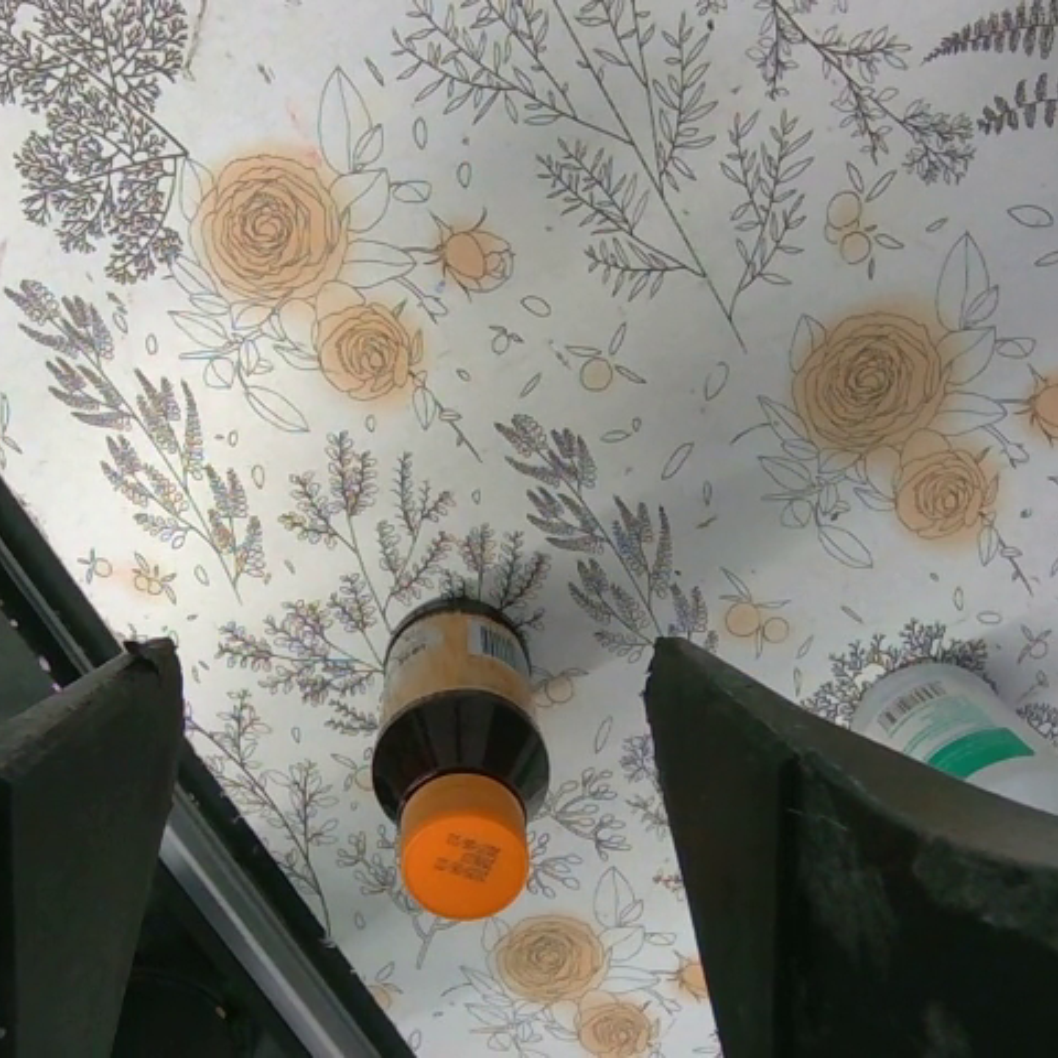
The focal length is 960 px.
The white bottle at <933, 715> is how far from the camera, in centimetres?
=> roughly 27.1 centimetres
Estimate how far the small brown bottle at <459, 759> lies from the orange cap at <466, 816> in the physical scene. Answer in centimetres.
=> roughly 1.8 centimetres
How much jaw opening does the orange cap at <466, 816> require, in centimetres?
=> roughly 2.7 centimetres
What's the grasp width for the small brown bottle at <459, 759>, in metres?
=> roughly 0.043 metres
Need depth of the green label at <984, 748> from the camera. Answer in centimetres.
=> roughly 25.0 centimetres
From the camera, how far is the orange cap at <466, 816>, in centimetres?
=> roughly 20.4 centimetres
